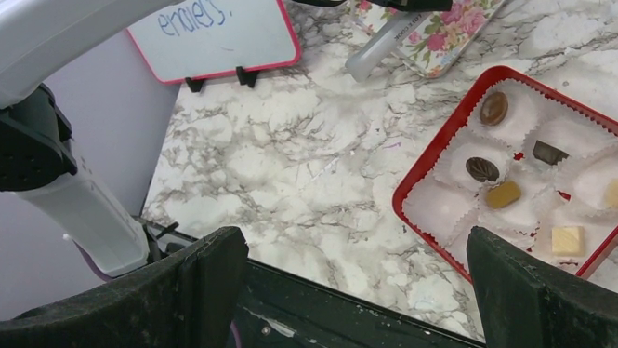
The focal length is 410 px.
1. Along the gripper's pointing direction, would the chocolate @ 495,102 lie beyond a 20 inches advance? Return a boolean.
False
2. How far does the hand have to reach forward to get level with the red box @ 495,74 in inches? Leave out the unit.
10.4
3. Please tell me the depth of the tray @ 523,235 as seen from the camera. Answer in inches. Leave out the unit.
15.2
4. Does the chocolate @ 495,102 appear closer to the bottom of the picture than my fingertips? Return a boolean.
False
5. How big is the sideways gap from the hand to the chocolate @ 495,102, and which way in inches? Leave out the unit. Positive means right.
5.5
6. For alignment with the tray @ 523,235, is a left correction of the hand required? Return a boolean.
False
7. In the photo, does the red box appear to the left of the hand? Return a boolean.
False
